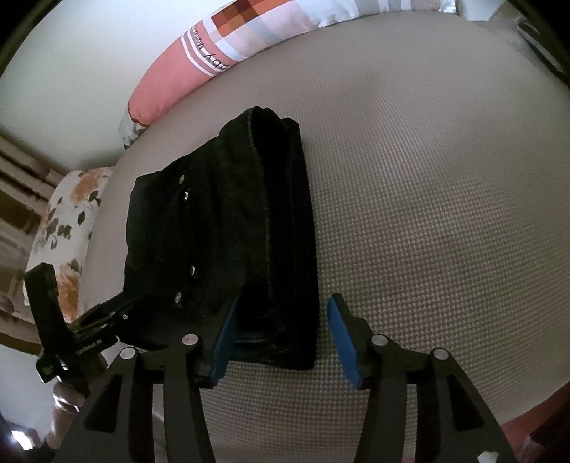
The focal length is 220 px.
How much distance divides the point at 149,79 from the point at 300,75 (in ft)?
1.53

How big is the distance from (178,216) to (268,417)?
17.7 centimetres

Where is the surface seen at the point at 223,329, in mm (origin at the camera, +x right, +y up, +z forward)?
(-26, -38, 87)

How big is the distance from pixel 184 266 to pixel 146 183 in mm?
137

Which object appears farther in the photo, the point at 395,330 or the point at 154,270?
the point at 154,270

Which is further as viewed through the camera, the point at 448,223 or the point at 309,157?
the point at 309,157

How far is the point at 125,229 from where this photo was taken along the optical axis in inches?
13.48

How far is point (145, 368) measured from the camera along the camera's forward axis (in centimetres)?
6.1

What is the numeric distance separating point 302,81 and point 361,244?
0.23 metres

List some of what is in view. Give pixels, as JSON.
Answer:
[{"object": "floral pillow", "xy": [67, 228]}]

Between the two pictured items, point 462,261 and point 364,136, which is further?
point 364,136

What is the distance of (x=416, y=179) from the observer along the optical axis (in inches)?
5.11

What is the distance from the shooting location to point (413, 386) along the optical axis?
8.8 cm

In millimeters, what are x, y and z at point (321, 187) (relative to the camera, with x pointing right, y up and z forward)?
(30, 42, 165)

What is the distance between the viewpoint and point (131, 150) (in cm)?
54.0

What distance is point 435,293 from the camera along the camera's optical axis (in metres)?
0.10

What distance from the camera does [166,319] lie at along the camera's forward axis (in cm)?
16.4

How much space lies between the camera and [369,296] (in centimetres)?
12.2
